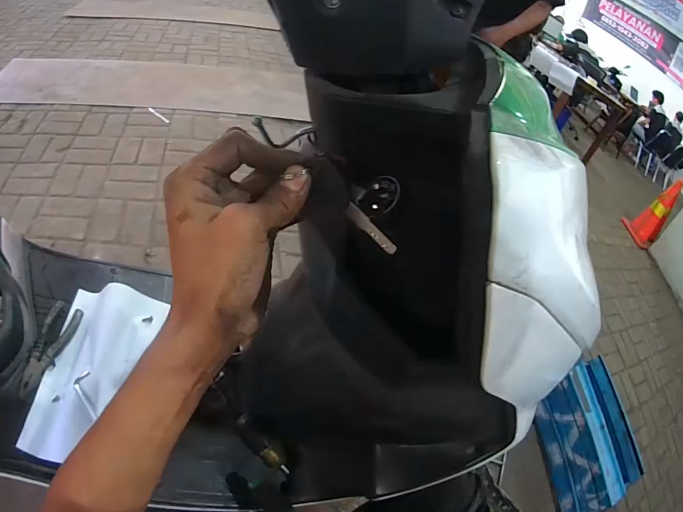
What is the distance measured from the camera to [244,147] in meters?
0.23

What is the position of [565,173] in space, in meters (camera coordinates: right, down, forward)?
(0.127, -0.043, 0.193)

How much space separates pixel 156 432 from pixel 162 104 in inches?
76.00

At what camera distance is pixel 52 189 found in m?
1.17

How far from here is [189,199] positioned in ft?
0.69

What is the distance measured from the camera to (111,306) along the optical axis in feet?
1.78

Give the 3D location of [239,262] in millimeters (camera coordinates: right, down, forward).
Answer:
(-52, 4, 198)

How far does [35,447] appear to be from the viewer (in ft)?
1.20

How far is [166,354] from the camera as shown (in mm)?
209

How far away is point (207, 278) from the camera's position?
199 mm

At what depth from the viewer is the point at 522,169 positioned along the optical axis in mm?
154

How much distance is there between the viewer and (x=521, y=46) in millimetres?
1380

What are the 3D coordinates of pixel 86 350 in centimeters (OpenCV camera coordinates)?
(-37.5, 15.1, 49.9)
